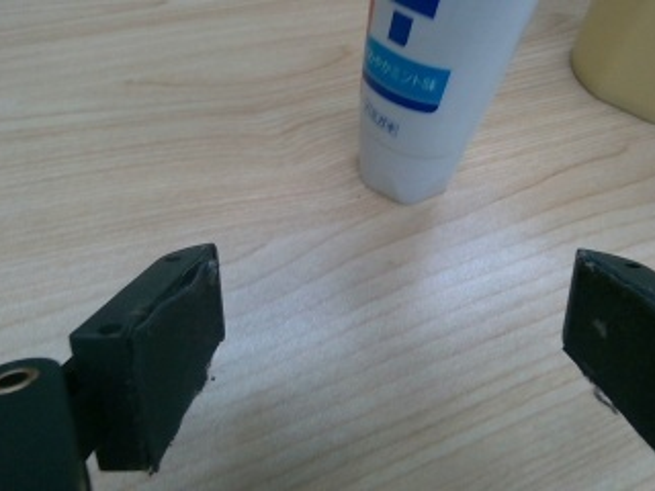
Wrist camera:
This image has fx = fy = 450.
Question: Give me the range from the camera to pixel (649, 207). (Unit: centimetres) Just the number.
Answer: 16

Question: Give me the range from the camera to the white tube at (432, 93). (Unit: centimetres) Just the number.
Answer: 12

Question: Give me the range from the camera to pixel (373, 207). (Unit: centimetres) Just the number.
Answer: 16

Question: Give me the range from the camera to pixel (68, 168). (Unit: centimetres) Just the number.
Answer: 16

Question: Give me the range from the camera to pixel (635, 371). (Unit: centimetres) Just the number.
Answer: 7

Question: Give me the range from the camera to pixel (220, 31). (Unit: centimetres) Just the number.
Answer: 21

